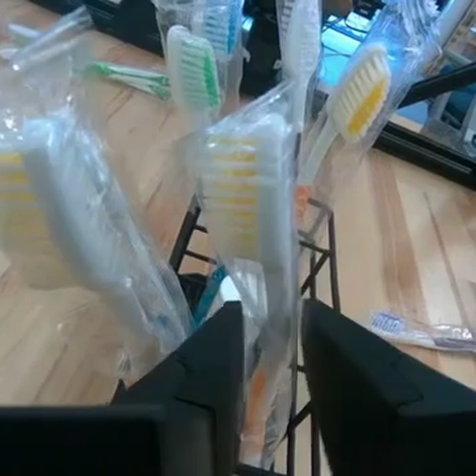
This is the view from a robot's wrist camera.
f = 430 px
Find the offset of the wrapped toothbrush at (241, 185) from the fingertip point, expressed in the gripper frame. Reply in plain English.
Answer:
To get to the wrapped toothbrush at (241, 185): 0.4 inches left, 1.3 inches up and 0.2 inches forward.
